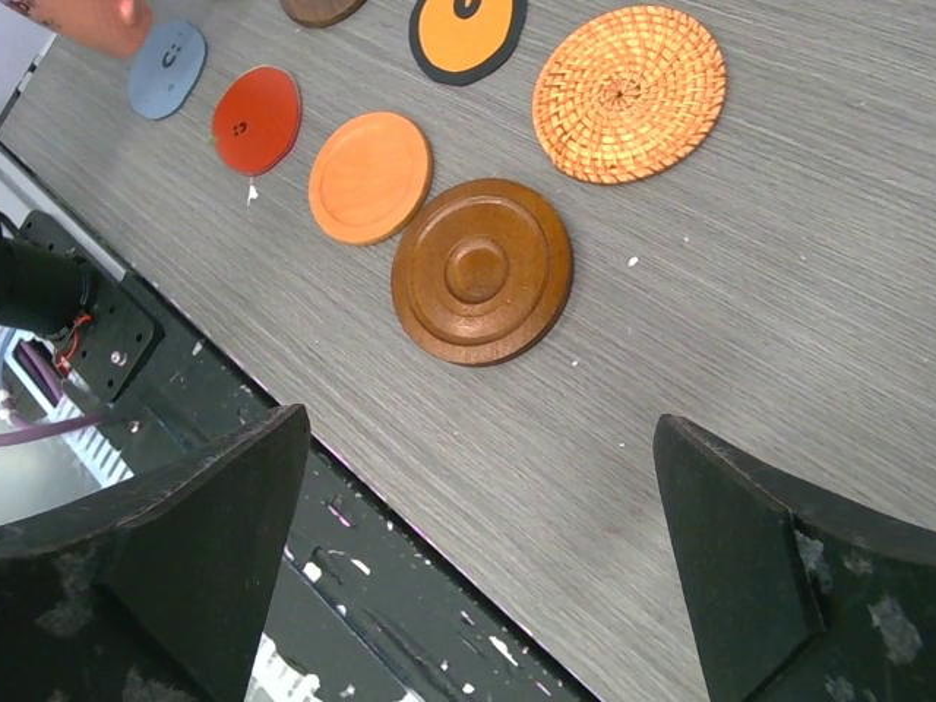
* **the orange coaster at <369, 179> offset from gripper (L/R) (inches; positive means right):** -2.9
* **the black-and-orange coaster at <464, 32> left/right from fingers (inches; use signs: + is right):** -0.5
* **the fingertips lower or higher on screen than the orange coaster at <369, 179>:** lower
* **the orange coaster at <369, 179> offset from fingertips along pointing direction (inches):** 10.3
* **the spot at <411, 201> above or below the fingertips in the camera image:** above
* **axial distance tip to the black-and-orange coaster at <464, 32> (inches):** 13.1
